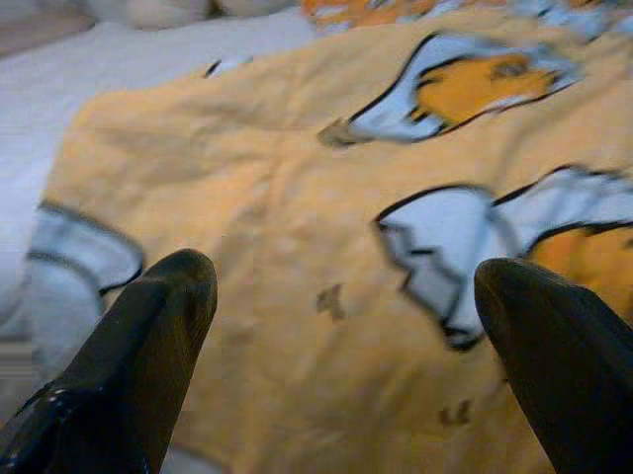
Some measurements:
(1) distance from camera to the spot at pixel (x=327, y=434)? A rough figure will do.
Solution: 29 centimetres
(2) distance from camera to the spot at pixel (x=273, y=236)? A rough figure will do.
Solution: 29 centimetres
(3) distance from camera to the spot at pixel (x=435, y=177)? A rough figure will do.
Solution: 30 centimetres
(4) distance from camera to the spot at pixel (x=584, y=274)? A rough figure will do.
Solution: 25 centimetres
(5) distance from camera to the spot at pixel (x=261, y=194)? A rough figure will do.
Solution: 31 centimetres
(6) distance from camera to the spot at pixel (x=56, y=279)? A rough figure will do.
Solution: 34 centimetres
